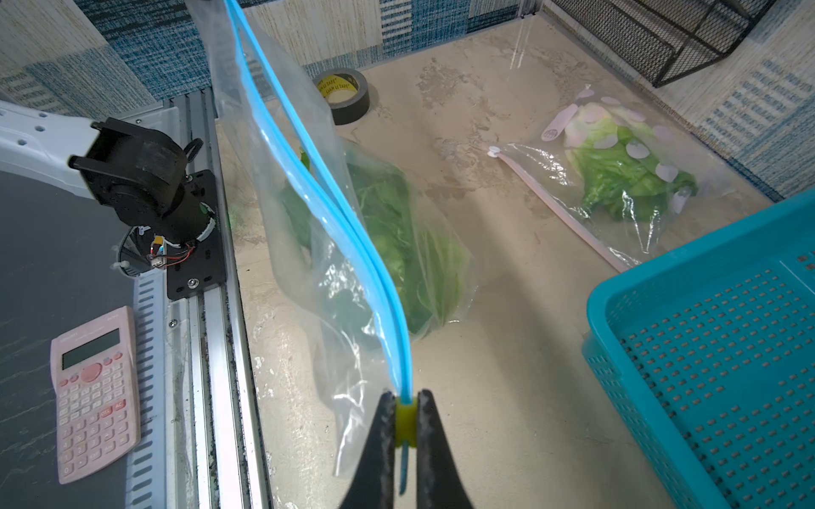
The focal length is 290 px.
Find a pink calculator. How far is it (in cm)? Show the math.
Pixel: (95, 396)
Endpoints: (91, 321), (99, 469)
Size in the image = sqrt((99 - 91)**2 + (469 - 321)**2) = 148 px
Actual size ~ 15.5 cm
Distance from the camera = focal length * actual size / size in the image = 290 * 15.5 / 148 = 30.4 cm
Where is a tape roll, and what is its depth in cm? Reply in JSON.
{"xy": [346, 95], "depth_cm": 53.7}
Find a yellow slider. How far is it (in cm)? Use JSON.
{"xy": [405, 418], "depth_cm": 9.0}
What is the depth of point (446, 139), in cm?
48.1
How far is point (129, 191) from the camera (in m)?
0.29
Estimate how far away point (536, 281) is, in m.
0.37
